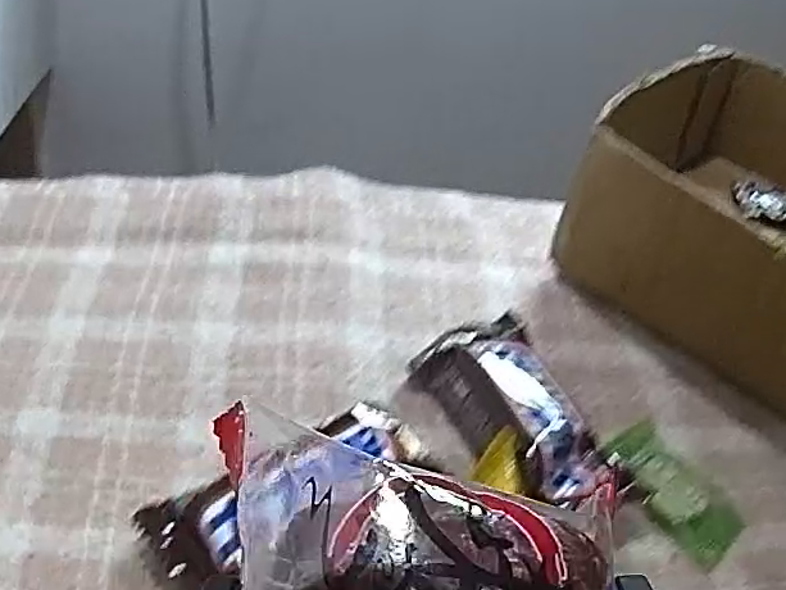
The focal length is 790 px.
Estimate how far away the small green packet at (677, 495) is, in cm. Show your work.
True size ≈ 4.8 cm
Edge pixels: (616, 434), (730, 548)
Size in pixels = √((730 − 616)² + (548 − 434)²) = 161 px
Depth = focal length × true size ÷ size in pixels = 790 × 4.8 ÷ 161 = 23.6 cm
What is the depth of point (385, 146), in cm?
71.2
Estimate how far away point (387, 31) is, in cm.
62.9
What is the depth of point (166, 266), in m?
0.253
